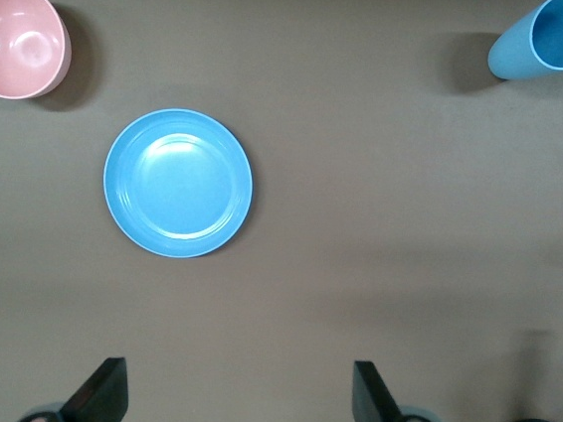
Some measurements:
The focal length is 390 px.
How far does the hand have to reach forward to get level with the blue plate located at (177, 176), in cm? A rough figure will do. Return JSON.

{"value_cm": 38}

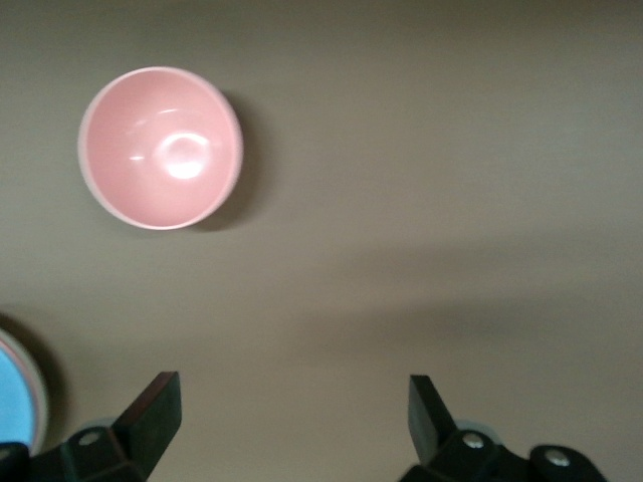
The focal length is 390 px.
How far does the hand have to reach forward to get level with the pink bowl located at (162, 146), in cm? A rough figure will do. Return JSON.

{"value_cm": 23}

